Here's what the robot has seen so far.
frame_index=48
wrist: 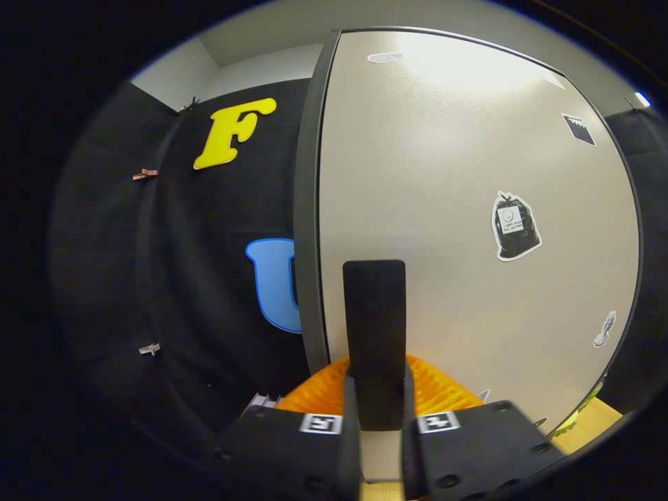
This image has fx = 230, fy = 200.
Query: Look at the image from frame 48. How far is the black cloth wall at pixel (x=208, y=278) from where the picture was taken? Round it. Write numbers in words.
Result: Sixty-four centimetres
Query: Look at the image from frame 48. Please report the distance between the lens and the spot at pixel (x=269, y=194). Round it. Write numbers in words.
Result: Sixty-four centimetres
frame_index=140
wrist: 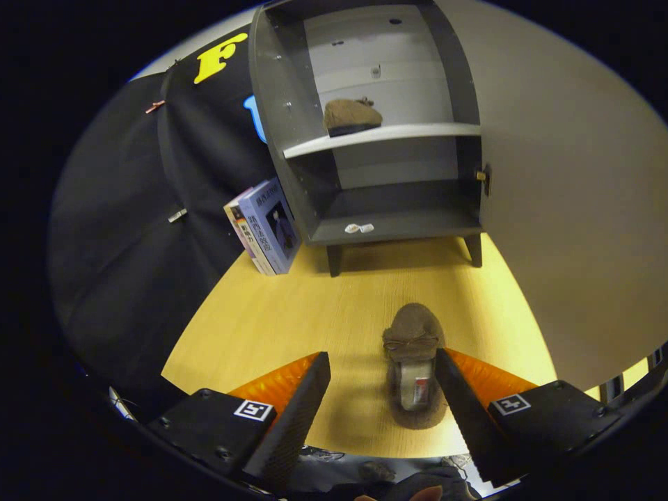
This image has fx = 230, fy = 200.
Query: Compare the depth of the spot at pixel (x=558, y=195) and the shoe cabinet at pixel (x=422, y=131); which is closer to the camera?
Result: The spot at pixel (x=558, y=195)
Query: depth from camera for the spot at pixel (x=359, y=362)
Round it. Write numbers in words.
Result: Thirty-two centimetres
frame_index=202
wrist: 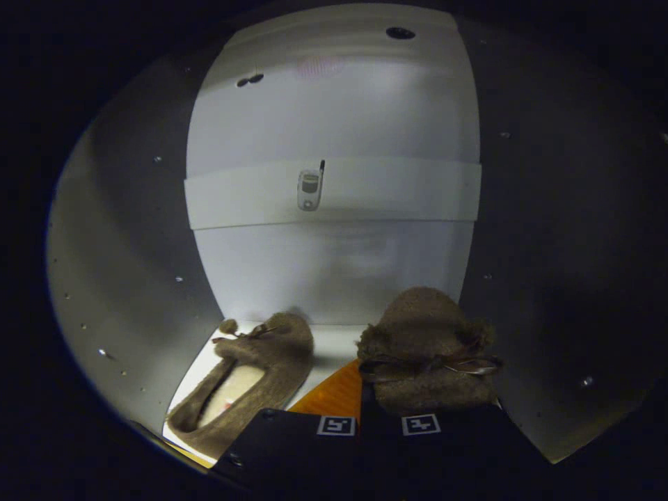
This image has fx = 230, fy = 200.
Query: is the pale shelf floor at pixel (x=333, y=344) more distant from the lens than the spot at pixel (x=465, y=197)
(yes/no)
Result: Yes
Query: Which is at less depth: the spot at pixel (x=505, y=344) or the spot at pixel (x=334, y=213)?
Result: The spot at pixel (x=505, y=344)
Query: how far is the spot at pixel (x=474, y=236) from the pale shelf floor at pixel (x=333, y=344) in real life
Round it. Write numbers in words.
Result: Twenty-two centimetres
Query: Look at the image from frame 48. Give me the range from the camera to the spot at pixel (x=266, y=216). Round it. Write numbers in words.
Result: Sixty-four centimetres
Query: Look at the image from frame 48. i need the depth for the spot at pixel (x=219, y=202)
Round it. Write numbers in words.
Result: Sixty-six centimetres
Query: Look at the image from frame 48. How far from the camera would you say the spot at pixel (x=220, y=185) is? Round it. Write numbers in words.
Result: Sixty-six centimetres
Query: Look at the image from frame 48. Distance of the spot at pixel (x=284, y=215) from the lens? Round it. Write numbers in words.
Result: Sixty-three centimetres
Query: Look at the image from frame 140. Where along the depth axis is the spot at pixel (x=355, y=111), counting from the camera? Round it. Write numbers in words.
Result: Thirty centimetres
